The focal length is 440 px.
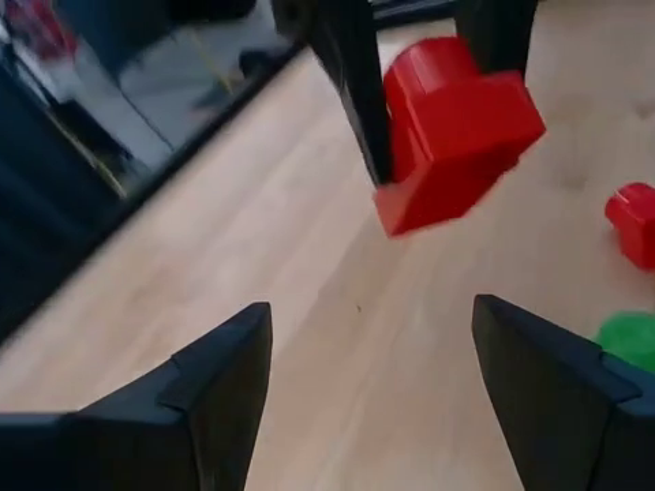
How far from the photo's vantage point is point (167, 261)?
420mm

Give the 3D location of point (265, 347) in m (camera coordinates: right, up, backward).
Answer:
(-0.014, -0.022, -0.097)

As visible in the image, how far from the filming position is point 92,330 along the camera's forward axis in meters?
0.386

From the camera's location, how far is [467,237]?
302 millimetres

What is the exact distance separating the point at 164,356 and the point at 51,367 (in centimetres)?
12.2

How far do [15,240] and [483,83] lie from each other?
144.9 centimetres

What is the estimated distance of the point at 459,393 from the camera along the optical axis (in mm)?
229

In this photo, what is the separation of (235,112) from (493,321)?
1.924 feet

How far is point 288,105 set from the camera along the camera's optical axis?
0.571 metres

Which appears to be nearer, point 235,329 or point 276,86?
point 235,329

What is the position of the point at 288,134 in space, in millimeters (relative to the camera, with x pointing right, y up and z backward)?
(-45, 129, -514)

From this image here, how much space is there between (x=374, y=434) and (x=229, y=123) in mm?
486

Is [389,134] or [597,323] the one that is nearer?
[389,134]

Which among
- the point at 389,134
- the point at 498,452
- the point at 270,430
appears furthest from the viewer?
the point at 270,430

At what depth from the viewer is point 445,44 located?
0.121m

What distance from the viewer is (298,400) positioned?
0.260 m

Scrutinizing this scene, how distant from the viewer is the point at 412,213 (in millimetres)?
135

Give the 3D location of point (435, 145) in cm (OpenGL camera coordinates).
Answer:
(2.7, 2.5, -11.0)

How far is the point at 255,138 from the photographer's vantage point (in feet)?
1.766

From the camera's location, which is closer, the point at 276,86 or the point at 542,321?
the point at 542,321

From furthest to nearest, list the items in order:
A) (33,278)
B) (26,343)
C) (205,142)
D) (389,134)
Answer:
(205,142) → (33,278) → (26,343) → (389,134)

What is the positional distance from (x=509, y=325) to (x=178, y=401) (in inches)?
2.45
